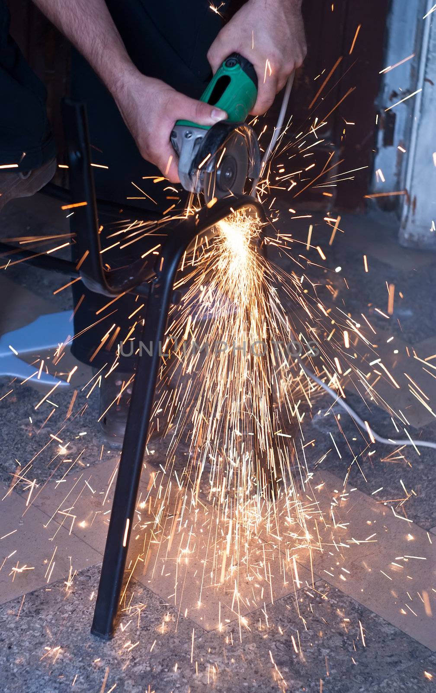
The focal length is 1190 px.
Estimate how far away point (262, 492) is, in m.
2.014
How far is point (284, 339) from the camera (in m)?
2.535
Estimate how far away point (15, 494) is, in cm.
199.0
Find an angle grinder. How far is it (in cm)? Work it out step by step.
Position in the image: (222, 140)
Opposite edges: (206, 201), (242, 55)
Span in pixels = √((242 - 206)² + (201 - 55)²) = 150 px
Real span ≈ 21.8 cm
Depth = focal length · real span / span in pixels = 1190 · 21.8 / 150 = 172.9 cm
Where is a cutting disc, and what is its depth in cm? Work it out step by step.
Position in the image: (227, 169)
Opposite edges: (208, 202), (242, 135)
Span in pixels = √((242 - 208)² + (202 - 135)²) = 75 px
Real span ≈ 10.8 cm
Depth = focal length · real span / span in pixels = 1190 · 10.8 / 75 = 171.4 cm
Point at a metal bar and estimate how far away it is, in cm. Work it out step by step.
Position in the image: (132, 464)
Opposite edges: (102, 636), (171, 272)
Span in pixels = √((171 - 102)² + (636 - 272)²) = 370 px
Real span ≈ 50.7 cm
Depth = focal length · real span / span in pixels = 1190 · 50.7 / 370 = 163.1 cm
